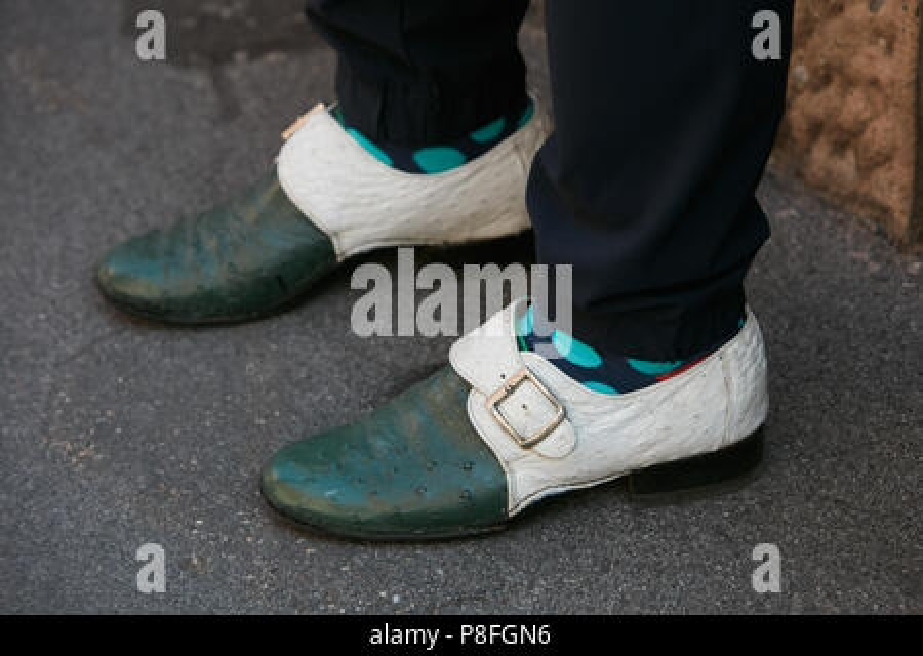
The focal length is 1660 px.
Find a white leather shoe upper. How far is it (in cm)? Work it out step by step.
Location: (602, 417)
Endpoints: (470, 413), (766, 408)
Apparent span = sqrt((766 - 470)^2 + (413 - 408)^2) = 296 px
Actual span: about 16.2 cm
Depth = focal length * actual span / apparent span = 1660 * 16.2 / 296 = 90.9 cm
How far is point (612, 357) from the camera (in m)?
0.893
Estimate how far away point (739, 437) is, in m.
0.924
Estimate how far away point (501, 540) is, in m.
0.930
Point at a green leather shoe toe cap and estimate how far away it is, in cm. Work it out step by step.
Location: (394, 472)
Endpoints: (263, 488), (495, 460)
Apparent span = sqrt((495 - 263)^2 + (488 - 460)^2) = 234 px
Actual span: about 13.0 cm
Depth = focal length * actual span / apparent span = 1660 * 13.0 / 234 = 92.2 cm
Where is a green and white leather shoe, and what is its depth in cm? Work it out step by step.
Location: (522, 441)
Endpoints: (263, 486), (768, 400)
Apparent span = sqrt((768 - 263)^2 + (486 - 400)^2) = 512 px
Actual span: about 28.3 cm
Depth = focal length * actual span / apparent span = 1660 * 28.3 / 512 = 91.8 cm
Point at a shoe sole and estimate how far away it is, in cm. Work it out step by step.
Location: (638, 490)
Endpoints: (286, 523), (761, 458)
Apparent span = sqrt((761 - 286)^2 + (523 - 458)^2) = 479 px
Actual span: about 27.1 cm
Depth = focal length * actual span / apparent span = 1660 * 27.1 / 479 = 93.9 cm
